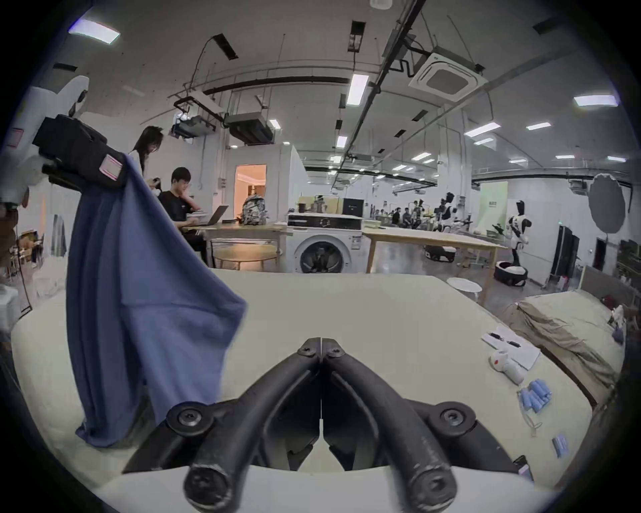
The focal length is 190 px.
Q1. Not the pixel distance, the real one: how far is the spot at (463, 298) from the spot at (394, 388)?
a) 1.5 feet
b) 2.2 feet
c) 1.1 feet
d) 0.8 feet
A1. b

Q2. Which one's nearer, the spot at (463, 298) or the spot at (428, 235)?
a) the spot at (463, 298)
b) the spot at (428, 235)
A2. a

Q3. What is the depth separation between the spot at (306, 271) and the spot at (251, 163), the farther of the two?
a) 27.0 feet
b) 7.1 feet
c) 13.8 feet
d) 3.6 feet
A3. c

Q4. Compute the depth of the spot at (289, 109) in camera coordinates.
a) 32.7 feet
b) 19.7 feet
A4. b

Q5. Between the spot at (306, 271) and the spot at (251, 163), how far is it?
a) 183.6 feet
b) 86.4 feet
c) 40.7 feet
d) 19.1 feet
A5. d

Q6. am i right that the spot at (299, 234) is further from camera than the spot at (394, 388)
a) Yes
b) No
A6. a

